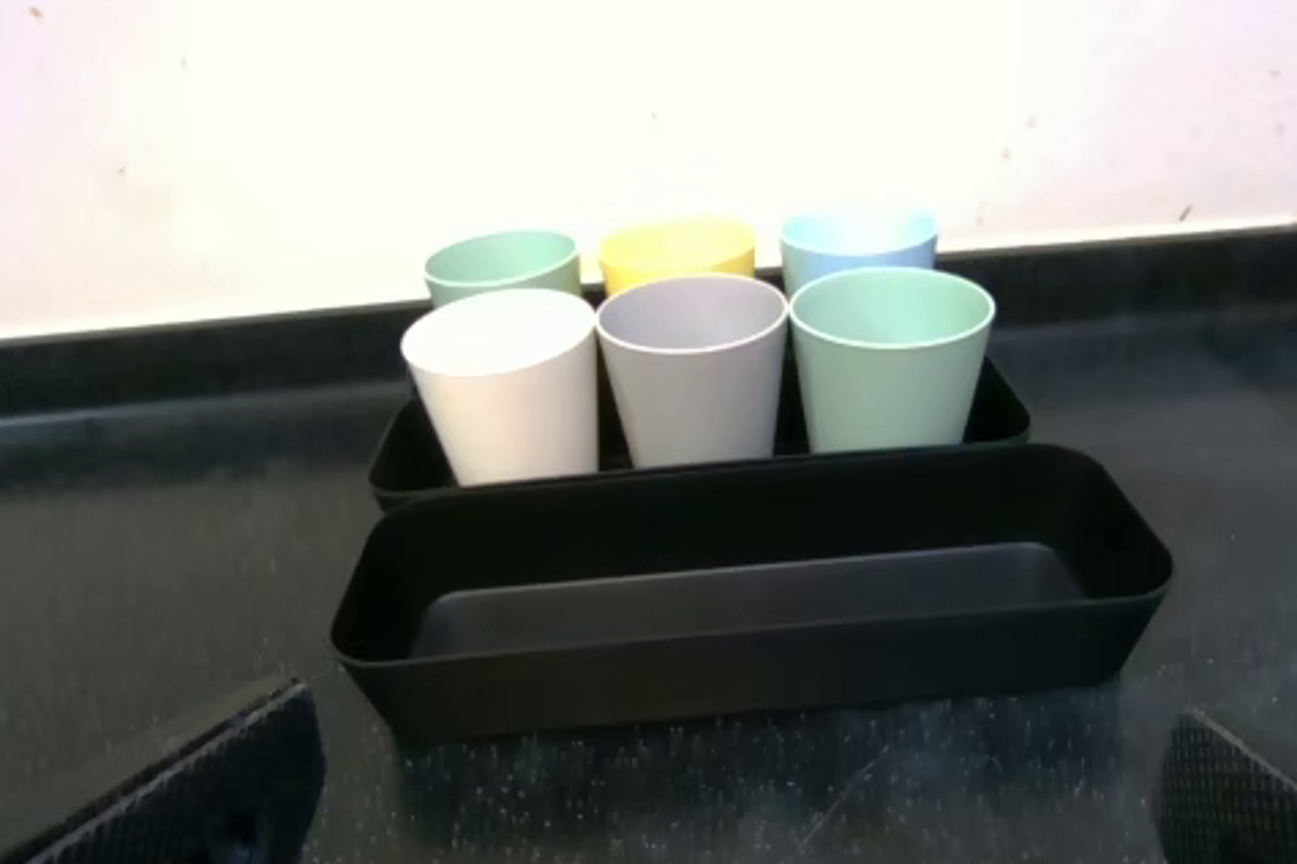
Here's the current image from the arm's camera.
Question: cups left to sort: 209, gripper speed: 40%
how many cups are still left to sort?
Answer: There are 209 cups left to sort.

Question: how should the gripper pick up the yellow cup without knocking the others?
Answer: Come in from above, pinch its rim gently and lift straight up.

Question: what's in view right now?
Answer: cups, black bins, dark countertop, pale wall, gripper fingers

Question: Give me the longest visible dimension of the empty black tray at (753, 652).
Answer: 26.4 centimetres.

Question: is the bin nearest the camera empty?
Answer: Yes, there's nothing in the nearest bin.

